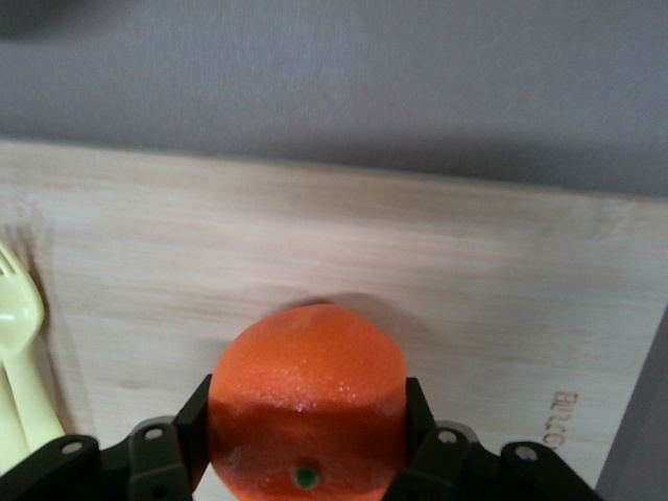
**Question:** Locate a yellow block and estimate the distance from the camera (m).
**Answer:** not in view

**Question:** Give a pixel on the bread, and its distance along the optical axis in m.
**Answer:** no bread visible

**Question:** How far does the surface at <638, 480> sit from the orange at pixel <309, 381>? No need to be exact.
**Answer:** approximately 0.19 m

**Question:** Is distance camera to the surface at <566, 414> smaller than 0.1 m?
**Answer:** no

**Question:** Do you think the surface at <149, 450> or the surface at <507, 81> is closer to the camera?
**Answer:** the surface at <149, 450>

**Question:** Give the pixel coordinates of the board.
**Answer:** <344, 240>

